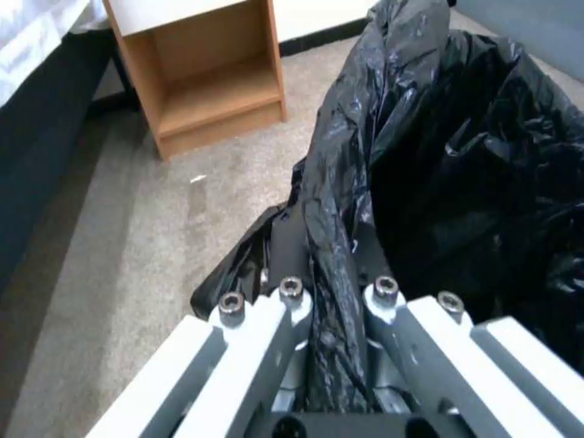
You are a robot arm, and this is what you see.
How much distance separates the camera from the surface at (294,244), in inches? 4.3
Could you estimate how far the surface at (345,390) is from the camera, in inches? 3.2
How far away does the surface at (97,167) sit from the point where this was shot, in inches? 36.9
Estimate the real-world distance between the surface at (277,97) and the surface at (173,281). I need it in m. 0.505
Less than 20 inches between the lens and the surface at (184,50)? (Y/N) N
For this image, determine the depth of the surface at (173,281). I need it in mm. 628
